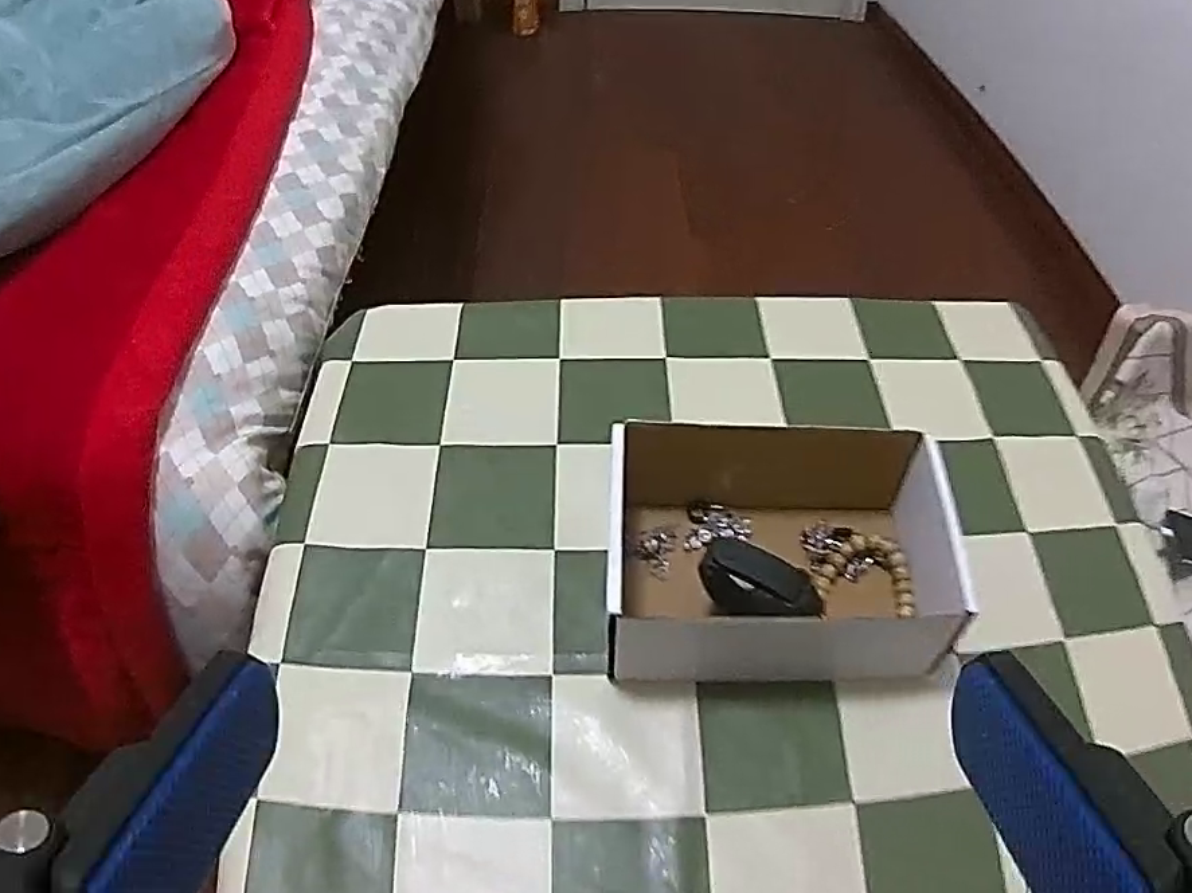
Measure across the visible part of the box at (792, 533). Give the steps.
True size ~ 14.0 cm
Edges: (792, 427), (792, 680)
Apparent size = 680 - 427 = 253 px
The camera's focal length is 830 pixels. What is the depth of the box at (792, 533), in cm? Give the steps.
Distance = focal length * true size / apparent size = 830 * 14.0 / 253 = 45.9 cm
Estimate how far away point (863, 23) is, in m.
2.30
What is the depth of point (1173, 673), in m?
0.41
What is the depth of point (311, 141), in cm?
78.8
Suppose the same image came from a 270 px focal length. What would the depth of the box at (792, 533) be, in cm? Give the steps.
Distance = focal length * true size / apparent size = 270 * 14.0 / 253 = 14.9 cm
